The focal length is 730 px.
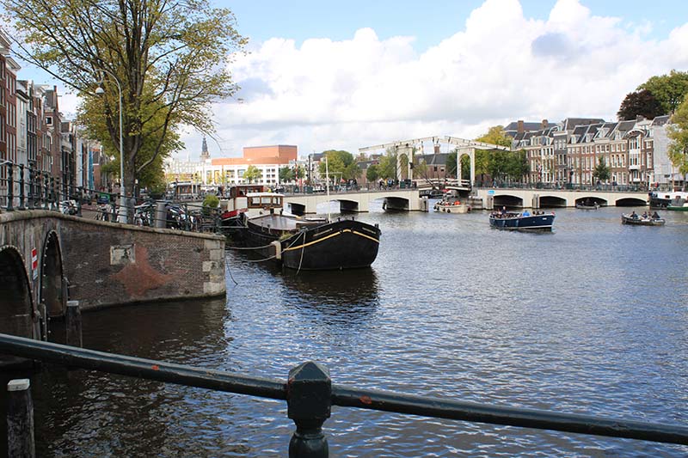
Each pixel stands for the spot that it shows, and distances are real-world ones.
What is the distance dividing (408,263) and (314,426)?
35.5 metres

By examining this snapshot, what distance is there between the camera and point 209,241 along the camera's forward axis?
2533 centimetres

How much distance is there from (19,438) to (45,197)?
1171 cm

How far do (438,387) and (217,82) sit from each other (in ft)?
75.2

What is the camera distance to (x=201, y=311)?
2344 centimetres

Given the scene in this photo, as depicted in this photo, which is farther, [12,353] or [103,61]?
[103,61]

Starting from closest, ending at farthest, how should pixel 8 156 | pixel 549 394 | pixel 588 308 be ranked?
pixel 549 394
pixel 588 308
pixel 8 156

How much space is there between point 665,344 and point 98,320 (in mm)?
15914

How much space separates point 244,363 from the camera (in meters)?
17.3

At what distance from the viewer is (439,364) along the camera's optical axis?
17078 millimetres

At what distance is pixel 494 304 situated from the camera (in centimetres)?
2542

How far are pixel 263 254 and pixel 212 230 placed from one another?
8.78m

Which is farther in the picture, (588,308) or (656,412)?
(588,308)

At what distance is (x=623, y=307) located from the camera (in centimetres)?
2459

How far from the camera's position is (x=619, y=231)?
2264 inches

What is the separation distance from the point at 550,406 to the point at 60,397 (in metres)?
9.62

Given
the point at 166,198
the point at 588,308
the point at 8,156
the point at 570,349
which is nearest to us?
the point at 570,349

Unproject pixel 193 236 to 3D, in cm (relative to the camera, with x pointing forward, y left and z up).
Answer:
(2486, 514, -27)

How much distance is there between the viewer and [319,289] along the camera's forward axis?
29.5m

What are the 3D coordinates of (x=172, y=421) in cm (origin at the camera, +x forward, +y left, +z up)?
(1312, 310, -348)

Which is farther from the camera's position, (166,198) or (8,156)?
(166,198)

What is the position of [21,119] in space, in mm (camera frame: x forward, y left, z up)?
(61156, 27236, 9284)

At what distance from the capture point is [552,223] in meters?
64.3
